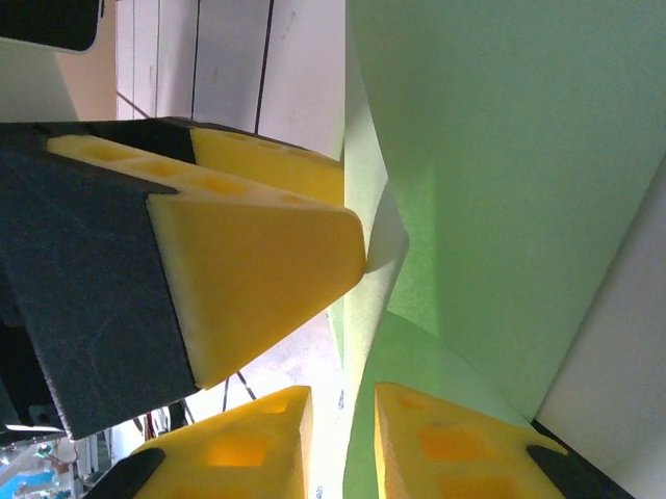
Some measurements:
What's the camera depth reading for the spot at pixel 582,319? 8.2 centimeters
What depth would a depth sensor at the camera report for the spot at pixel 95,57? 51.5 centimeters
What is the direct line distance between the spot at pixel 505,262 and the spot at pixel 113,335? 8.2 centimeters
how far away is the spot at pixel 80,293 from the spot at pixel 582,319 9.3 centimeters
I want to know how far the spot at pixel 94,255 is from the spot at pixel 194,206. 1.9 centimeters
